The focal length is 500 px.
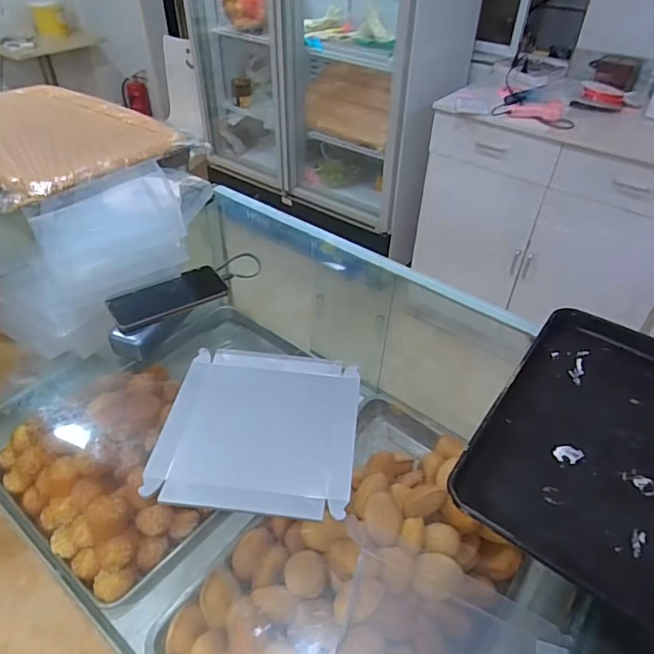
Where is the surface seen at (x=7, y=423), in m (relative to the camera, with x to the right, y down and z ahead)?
(-0.586, 0.177, 0.917)

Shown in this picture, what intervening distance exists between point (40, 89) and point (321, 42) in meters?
1.207

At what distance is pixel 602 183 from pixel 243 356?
1.378 m

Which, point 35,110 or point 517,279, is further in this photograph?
point 517,279

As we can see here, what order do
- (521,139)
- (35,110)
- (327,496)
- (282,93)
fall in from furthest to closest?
(282,93)
(521,139)
(35,110)
(327,496)

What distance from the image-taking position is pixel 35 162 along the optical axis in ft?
3.187

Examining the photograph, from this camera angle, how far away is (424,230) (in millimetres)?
2015

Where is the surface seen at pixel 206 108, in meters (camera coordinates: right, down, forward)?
(-0.605, -1.091, 2.495)

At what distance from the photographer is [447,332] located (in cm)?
183.2

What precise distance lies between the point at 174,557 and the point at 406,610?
36.6cm

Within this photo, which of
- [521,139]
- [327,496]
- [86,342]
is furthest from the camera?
[521,139]

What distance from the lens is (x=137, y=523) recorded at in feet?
2.543

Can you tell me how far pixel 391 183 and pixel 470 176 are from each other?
0.356m

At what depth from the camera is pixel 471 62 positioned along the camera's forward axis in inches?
82.11

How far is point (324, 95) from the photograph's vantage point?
210.8 centimetres

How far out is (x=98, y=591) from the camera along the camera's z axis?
29.00 inches

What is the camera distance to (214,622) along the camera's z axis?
27.88 inches

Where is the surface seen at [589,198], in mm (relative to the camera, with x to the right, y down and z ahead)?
(835, -409, 1588)

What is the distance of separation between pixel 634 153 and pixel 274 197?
5.153ft

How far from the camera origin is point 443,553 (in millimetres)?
758

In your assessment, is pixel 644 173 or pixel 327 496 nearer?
pixel 327 496

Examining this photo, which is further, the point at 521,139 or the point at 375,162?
the point at 375,162

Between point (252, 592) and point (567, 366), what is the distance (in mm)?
559
